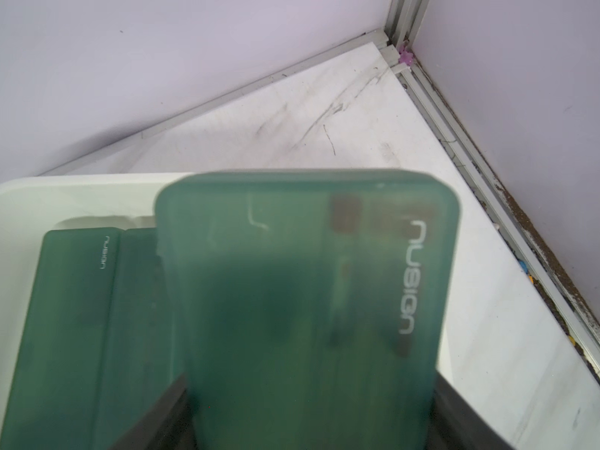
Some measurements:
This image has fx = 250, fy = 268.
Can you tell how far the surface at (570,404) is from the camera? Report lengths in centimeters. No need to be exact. Looks like 21 cm.
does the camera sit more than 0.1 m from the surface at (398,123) Yes
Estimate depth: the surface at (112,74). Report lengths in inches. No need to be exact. Around 10 in.
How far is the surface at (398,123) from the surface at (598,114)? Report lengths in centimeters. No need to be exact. It's about 15 cm.
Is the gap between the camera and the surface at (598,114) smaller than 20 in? Yes
